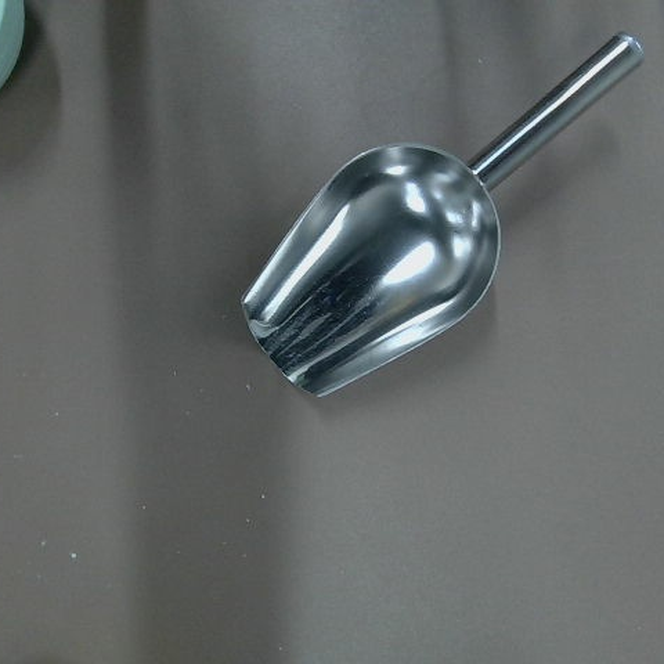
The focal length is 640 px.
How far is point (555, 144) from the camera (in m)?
0.352
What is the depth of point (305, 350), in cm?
35.0
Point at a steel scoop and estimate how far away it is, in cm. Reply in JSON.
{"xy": [376, 270], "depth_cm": 33.7}
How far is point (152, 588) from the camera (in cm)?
36.8
